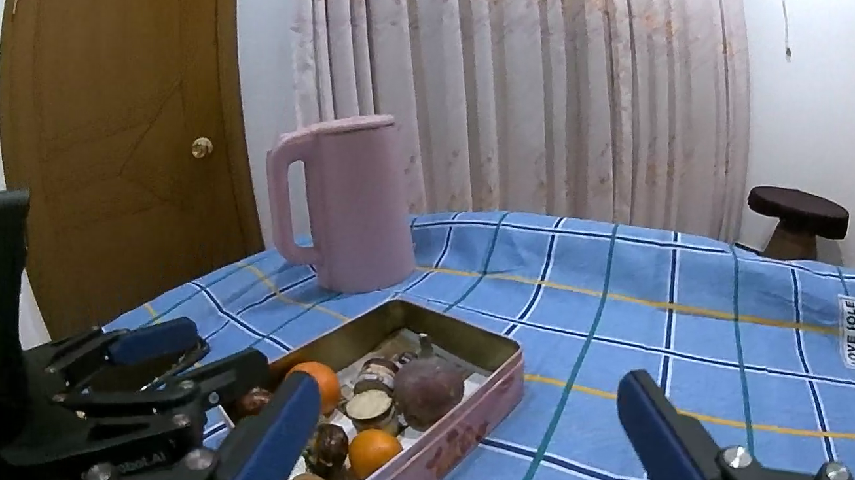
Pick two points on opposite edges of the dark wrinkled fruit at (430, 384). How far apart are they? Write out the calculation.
True span ≈ 5.2 cm
Edge pixels: (400, 410), (455, 364)
Span in pixels = sqrt((455 - 400)^2 + (410 - 364)^2) = 72 px
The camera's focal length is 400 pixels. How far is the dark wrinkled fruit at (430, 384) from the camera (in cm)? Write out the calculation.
Distance = focal length * true span / span in pixels = 400 * 5.2 / 72 = 28.9 cm
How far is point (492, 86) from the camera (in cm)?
120.4
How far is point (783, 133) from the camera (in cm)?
179.4
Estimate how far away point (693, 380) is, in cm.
29.5
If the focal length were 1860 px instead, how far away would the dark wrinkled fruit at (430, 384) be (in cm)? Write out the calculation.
Distance = focal length * true span / span in pixels = 1860 * 5.2 / 72 = 134.3 cm
